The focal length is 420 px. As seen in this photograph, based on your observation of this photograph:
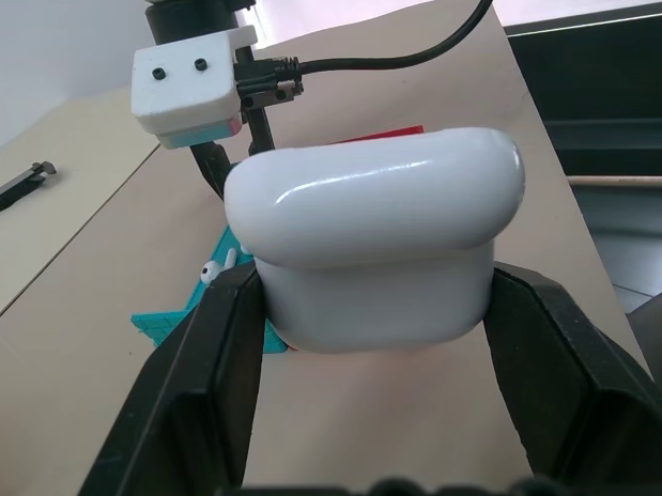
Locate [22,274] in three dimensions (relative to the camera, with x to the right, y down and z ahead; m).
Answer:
(-0.245, 0.021, 0.329)

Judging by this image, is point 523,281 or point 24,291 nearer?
point 523,281

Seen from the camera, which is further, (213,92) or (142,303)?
(142,303)

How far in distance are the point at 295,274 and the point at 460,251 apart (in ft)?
0.103

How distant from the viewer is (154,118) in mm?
176

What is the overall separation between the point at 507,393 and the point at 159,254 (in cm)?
26.2

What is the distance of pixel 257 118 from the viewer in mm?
241

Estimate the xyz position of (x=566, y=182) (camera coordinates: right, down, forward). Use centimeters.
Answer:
(13.5, -3.8, 23.8)

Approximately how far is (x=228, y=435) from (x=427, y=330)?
0.147 ft

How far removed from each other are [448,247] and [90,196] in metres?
0.432

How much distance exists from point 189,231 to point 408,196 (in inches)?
10.42

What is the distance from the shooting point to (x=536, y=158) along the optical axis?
0.261 m

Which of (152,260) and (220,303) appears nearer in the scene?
(220,303)

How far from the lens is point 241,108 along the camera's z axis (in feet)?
0.669

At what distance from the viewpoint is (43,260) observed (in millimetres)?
338

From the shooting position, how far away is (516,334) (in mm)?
80

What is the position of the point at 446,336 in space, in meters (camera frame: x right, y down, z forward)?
(0.025, 0.019, 0.089)

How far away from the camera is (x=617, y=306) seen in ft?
0.550

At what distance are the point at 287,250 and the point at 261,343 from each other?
1.25 inches

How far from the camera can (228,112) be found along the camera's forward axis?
0.180 meters

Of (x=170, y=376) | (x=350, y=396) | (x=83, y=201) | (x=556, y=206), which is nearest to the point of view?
(x=170, y=376)

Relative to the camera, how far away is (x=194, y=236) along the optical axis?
0.977 ft

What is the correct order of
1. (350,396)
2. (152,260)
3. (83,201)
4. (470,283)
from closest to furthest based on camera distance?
(470,283)
(350,396)
(152,260)
(83,201)
